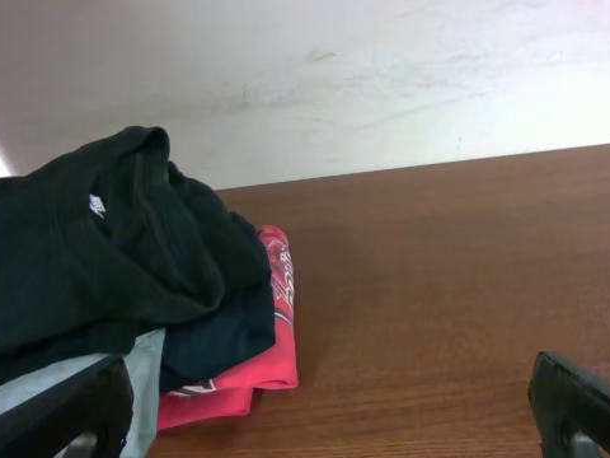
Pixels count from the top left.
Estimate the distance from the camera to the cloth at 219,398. 28.0 centimeters
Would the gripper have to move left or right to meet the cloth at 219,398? Left
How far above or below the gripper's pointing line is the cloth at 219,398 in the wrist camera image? Down 15.5 centimeters
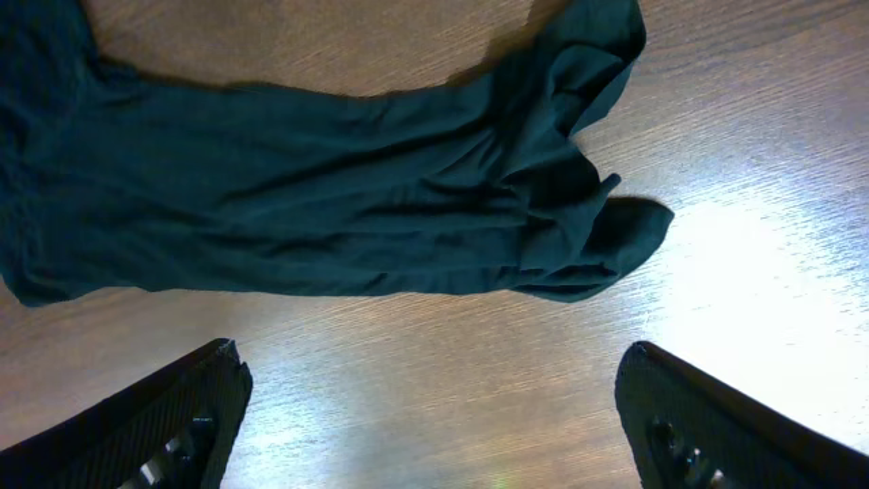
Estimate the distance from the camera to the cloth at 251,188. 32.2 centimeters
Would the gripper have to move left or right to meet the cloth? Left
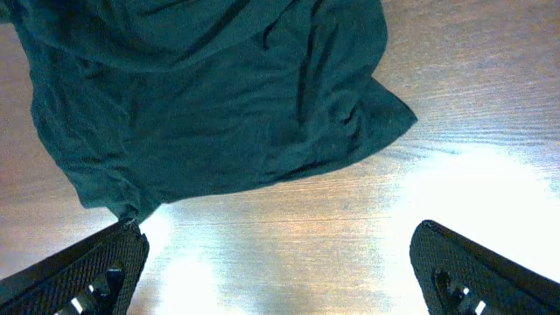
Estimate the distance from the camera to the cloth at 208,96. 36.1 centimeters
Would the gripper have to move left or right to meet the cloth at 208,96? Left
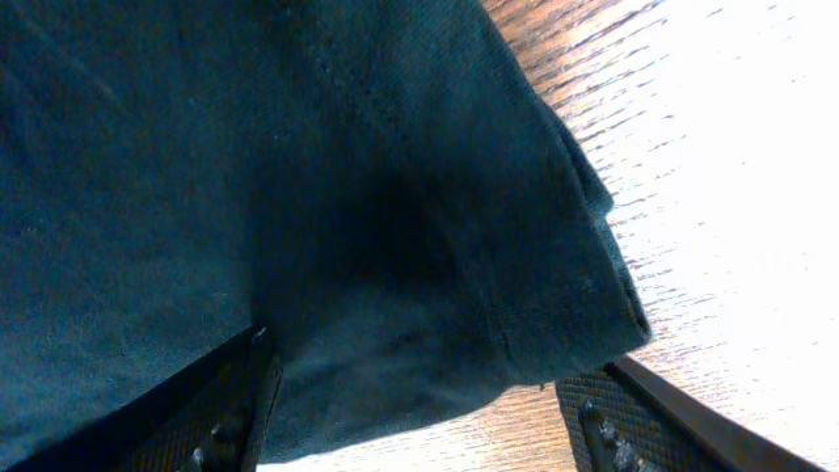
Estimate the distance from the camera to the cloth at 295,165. 7.4 centimeters
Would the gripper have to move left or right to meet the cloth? Left
